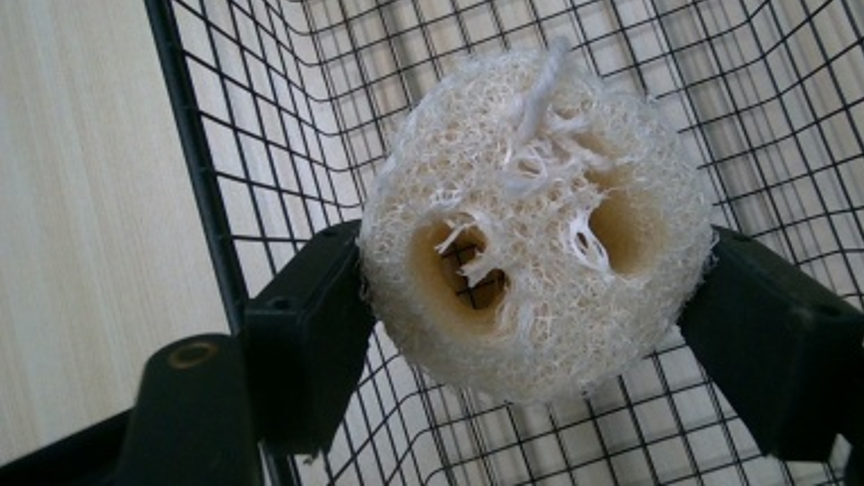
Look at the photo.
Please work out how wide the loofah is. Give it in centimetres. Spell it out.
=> five centimetres
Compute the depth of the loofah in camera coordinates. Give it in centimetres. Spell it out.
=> seven centimetres
